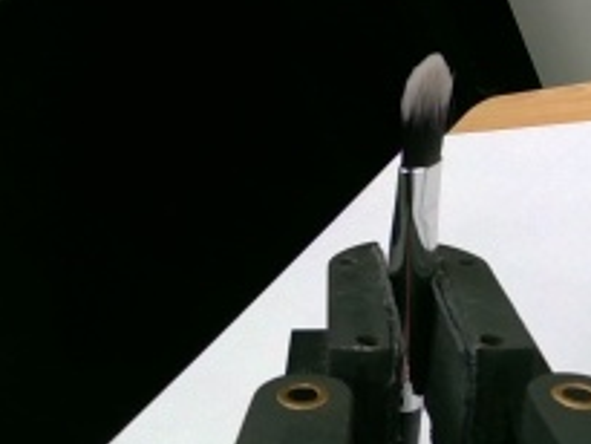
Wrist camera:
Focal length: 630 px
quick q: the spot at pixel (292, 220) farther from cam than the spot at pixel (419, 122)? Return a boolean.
True

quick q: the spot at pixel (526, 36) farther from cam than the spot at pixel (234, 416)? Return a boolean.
True

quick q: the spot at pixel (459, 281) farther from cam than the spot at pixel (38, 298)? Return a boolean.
False

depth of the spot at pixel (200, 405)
About 442 millimeters

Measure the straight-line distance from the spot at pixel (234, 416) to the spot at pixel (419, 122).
About 348 millimeters

